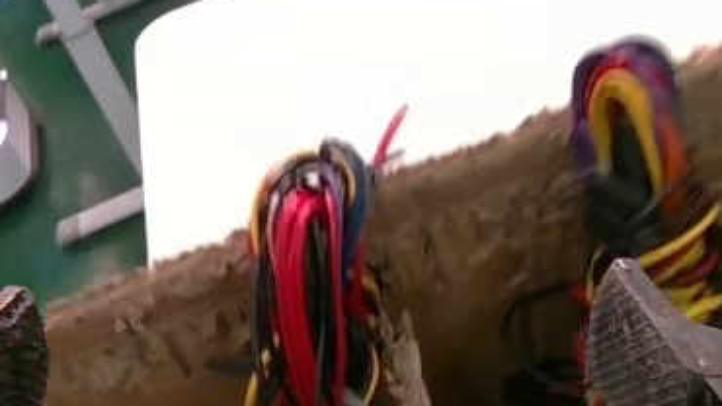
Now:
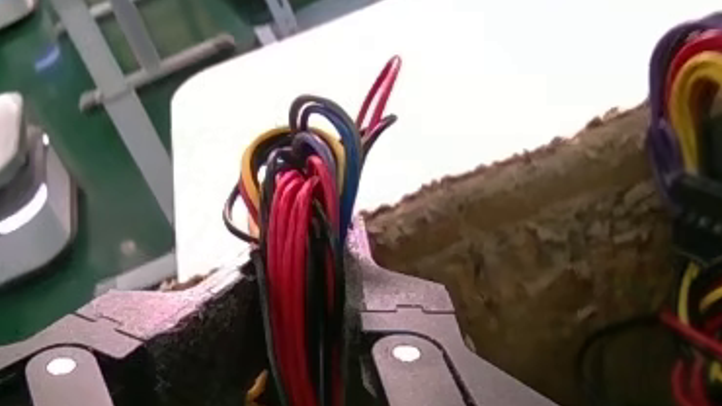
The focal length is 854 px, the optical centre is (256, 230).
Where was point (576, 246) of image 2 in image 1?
[510, 225]
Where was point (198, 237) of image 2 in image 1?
[164, 183]
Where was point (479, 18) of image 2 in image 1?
out of view
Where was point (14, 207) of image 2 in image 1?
out of view
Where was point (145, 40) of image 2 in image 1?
out of view
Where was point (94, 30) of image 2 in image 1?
out of view
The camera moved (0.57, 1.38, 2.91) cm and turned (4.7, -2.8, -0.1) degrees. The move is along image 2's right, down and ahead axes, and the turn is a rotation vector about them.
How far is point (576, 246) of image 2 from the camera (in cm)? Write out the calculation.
Same point in image 1: (510, 225)
Lens distortion: small
Corrected for the turn = (510, 225) rotated by (-4.7, 2.8, 0.1) degrees = (557, 296)
Parallax in y = 296 - 246 = 50 px
Pixels from centre = 296 - 230 = 66 px
Depth = (focal length * move down - pixels from centre * move ahead) / parallax = (854 * 1.38 - 66 * 2.91) / 50 = (1178.52 - 192.06) / 50 = 986.46 / 50 = 19.7 cm
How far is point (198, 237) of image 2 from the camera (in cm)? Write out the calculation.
Same point in image 1: (164, 183)
Lens distortion: small
Corrected for the turn = (164, 183) rotated by (-4.7, 2.8, 0.1) degrees = (206, 253)
Parallax in y = 253 - 237 = 16 px
Pixels from centre = 253 - 230 = 23 px
Depth = (focal length * move down - pixels from centre * move ahead) / parallax = (854 * 1.38 - 23 * 2.91) / 16 = (1178.52 - 66.93) / 16 = 1111.59 / 16 = 69.5 cm
